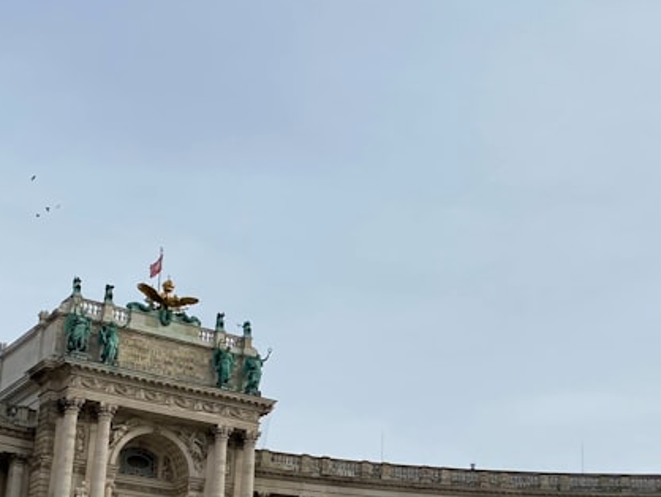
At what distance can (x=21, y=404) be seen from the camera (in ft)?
231

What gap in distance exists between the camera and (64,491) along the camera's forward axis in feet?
210

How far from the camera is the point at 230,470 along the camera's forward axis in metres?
69.3

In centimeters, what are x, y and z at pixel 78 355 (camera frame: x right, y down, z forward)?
(-1302, 561, 6669)

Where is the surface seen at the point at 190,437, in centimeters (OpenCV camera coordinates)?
(-763, 1035, 6936)

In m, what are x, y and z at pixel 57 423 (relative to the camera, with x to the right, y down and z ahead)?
(-13.98, 9.03, 65.82)

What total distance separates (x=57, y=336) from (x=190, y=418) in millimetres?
8200

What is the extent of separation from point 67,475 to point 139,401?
5603 millimetres

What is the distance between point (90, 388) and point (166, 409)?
4287mm

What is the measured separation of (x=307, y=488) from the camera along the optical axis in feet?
251

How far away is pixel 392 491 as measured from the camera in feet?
257

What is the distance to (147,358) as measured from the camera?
228ft

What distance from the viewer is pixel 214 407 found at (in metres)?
69.6

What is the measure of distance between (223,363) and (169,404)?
4145 millimetres

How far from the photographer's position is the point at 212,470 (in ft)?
224

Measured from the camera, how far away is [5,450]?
67.3 m
